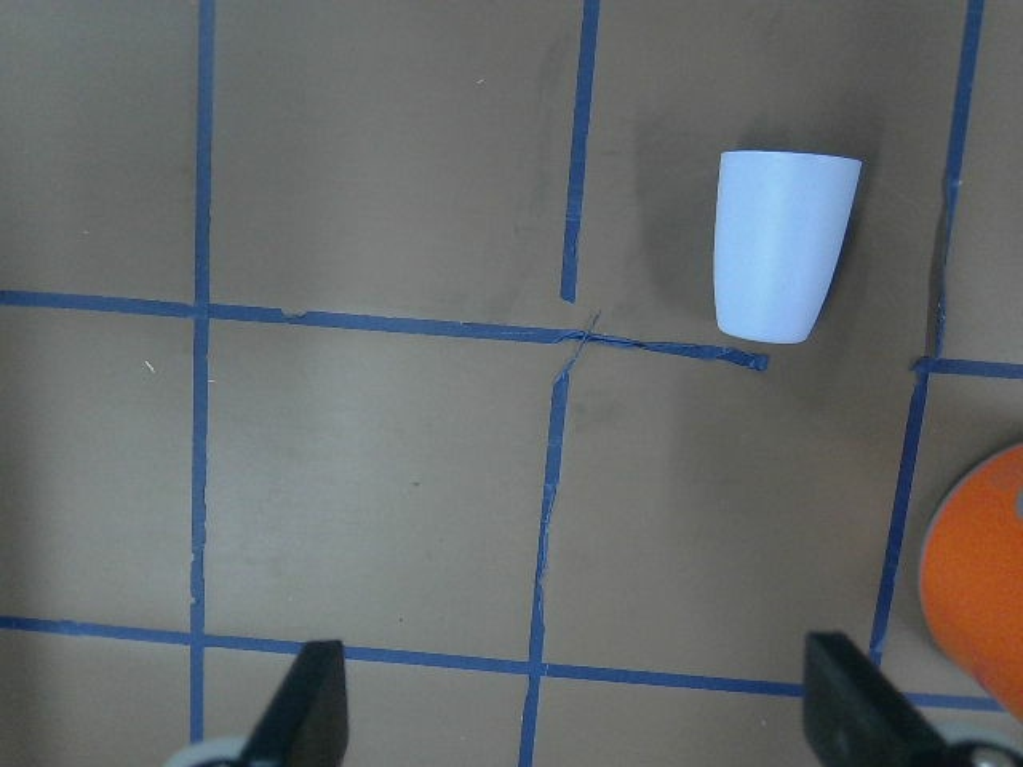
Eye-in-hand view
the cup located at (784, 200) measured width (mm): 70
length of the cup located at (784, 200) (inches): 4
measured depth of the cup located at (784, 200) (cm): 41
